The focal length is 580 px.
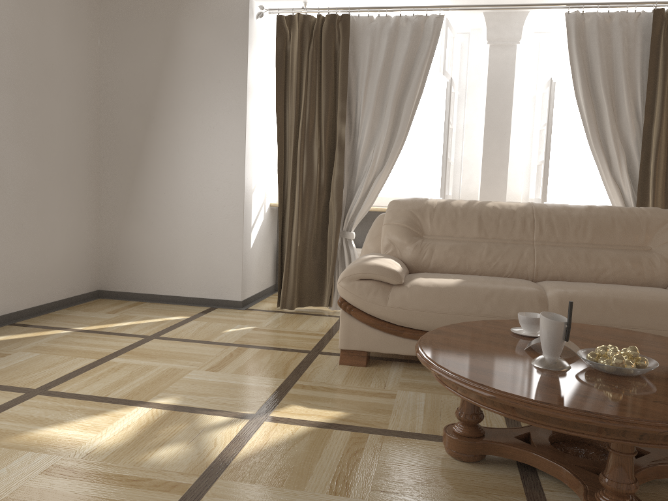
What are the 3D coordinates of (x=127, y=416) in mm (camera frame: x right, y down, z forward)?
(-807, 649, 2260)

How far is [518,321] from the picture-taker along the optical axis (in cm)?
245

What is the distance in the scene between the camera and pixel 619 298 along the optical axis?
2802 mm

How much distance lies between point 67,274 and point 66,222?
38 centimetres

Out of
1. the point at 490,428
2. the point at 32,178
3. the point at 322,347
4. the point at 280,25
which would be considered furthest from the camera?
the point at 280,25

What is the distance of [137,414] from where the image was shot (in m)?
2.28

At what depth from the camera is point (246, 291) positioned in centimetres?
450

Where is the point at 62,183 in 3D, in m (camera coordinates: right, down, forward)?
(-1.93, -0.47, 4.11)

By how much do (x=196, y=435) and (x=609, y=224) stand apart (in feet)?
8.42

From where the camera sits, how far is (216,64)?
4.28 m

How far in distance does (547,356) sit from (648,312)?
125 centimetres

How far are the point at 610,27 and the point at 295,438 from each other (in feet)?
11.5

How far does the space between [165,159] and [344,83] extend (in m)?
1.48

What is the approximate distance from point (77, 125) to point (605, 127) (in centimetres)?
376

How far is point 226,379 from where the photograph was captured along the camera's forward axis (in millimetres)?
2743

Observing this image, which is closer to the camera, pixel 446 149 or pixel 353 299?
pixel 353 299

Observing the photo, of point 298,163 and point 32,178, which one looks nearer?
point 32,178

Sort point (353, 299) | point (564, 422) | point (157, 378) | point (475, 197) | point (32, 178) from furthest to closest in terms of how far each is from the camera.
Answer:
point (475, 197) → point (32, 178) → point (353, 299) → point (157, 378) → point (564, 422)

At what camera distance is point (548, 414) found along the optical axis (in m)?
1.45

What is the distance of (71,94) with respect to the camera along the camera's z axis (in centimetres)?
415

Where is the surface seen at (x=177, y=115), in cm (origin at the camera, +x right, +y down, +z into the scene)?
(-118, -102, 437)

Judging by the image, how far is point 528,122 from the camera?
4.85 m

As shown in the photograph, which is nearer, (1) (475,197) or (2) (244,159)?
(2) (244,159)
